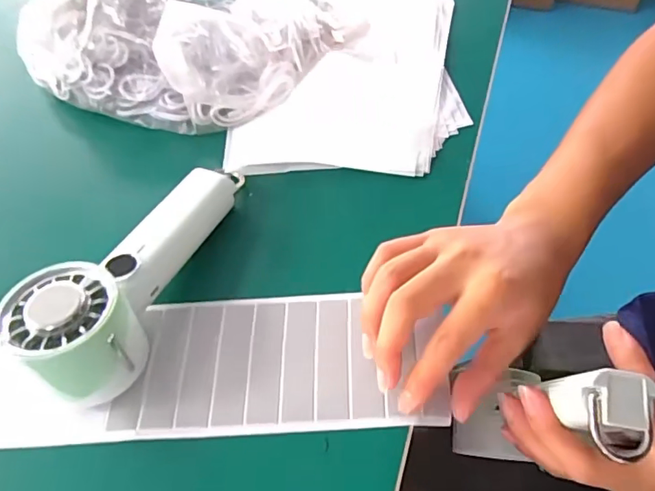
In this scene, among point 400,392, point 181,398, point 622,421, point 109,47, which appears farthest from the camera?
point 109,47

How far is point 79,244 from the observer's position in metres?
0.508

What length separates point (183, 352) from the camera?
335 millimetres

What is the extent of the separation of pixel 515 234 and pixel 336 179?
0.147 meters

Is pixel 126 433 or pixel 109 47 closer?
pixel 126 433

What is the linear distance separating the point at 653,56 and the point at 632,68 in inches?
0.60

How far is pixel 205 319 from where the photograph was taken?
1.127 feet

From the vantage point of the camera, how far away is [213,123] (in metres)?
0.440

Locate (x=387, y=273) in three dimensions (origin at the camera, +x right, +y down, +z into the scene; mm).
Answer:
(35, 16, 290)

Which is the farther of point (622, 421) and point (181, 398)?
point (181, 398)

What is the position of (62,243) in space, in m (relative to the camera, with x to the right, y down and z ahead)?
(-0.257, -0.002, 0.506)

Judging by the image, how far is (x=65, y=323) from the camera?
279 millimetres

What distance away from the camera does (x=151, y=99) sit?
44.1cm

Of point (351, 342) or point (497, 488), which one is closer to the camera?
point (351, 342)

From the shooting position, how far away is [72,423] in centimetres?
31.3

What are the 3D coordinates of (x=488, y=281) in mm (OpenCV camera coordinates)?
(89, 20, 273)

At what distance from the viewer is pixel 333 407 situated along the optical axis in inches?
11.94

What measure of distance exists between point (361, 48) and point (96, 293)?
0.328 metres

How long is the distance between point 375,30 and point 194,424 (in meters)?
0.387

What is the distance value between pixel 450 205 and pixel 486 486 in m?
0.219

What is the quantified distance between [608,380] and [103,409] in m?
0.286

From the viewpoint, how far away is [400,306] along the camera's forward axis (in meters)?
0.274

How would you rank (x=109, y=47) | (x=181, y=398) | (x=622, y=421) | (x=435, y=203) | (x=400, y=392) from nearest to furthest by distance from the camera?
(x=622, y=421)
(x=400, y=392)
(x=181, y=398)
(x=435, y=203)
(x=109, y=47)
